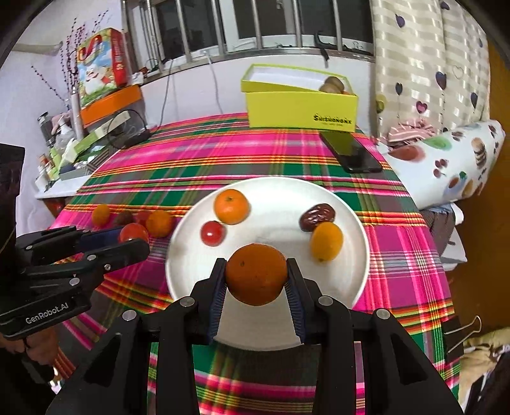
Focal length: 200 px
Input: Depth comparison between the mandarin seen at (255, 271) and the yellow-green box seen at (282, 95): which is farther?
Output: The yellow-green box.
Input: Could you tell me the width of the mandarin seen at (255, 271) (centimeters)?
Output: The mandarin seen at (255, 271): about 3.3 cm.
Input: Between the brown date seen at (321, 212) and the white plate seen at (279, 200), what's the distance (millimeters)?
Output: It comes to 60 mm.
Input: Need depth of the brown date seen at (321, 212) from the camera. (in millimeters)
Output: Roughly 195 mm.
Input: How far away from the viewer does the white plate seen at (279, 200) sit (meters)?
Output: Its depth is about 0.237 m.
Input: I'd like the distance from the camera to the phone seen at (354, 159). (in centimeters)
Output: It's about 29.8 cm away.
